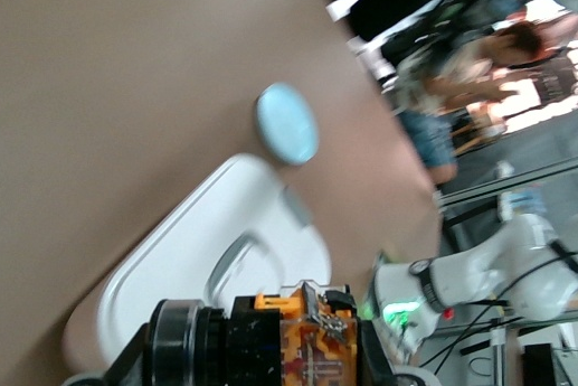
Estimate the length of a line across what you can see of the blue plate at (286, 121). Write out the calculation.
Actual size ≈ 18.8 cm
Opposite edges: (268, 88), (305, 162)
Size in the image = √((305 − 268)² + (162 − 88)²) = 83 px
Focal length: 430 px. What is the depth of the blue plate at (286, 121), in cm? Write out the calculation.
Distance from the camera = focal length × actual size ÷ size in the image = 430 × 18.8 ÷ 83 = 97.4 cm
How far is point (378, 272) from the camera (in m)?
1.107
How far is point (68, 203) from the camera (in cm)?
55.0
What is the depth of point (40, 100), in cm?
56.8
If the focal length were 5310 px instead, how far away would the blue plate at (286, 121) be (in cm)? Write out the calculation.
Distance from the camera = focal length × actual size ÷ size in the image = 5310 × 18.8 ÷ 83 = 1202.7 cm
